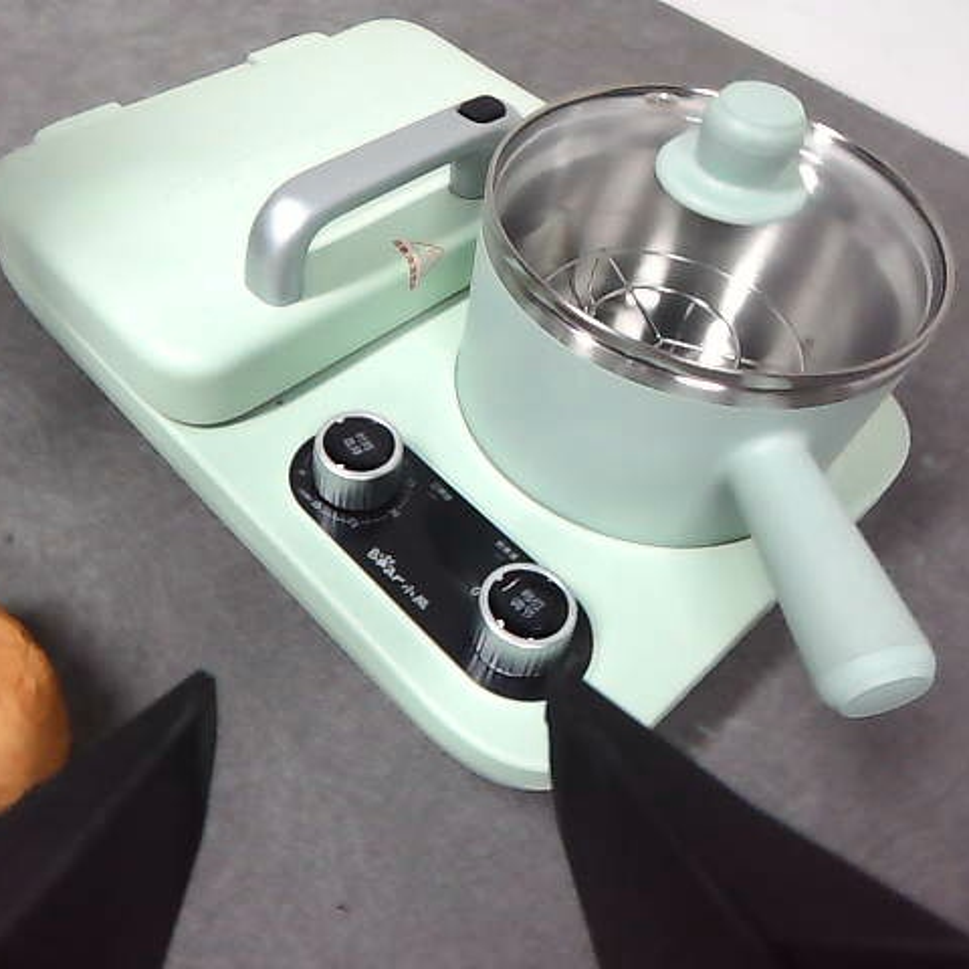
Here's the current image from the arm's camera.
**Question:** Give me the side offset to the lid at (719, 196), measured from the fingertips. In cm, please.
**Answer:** 10.6cm to the right, roughly.

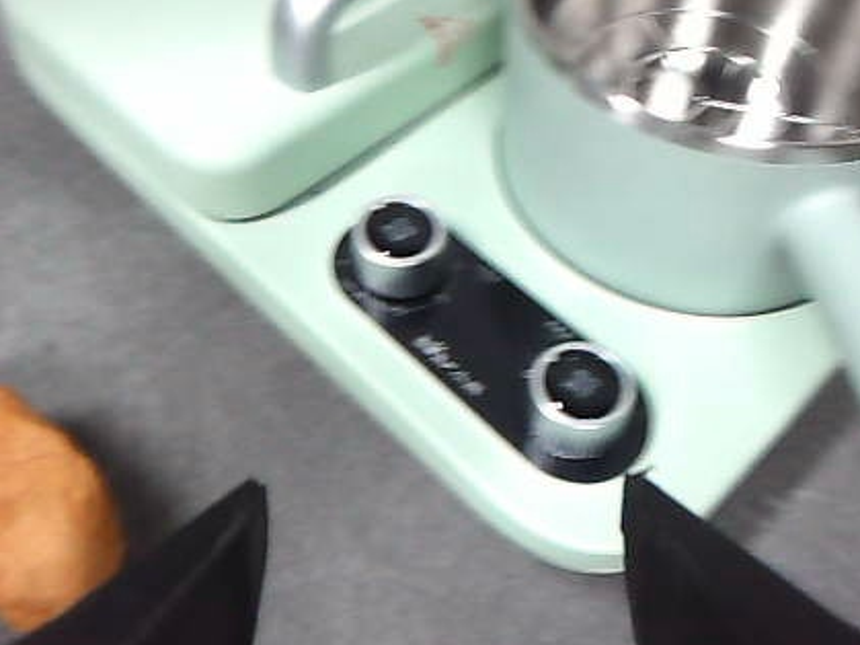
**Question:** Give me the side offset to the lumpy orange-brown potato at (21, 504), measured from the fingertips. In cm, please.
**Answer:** 13.4cm to the left, roughly.

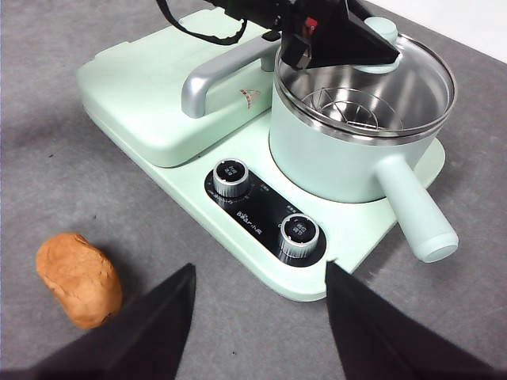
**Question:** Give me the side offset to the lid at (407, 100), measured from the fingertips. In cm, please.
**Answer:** 14.2cm to the right, roughly.

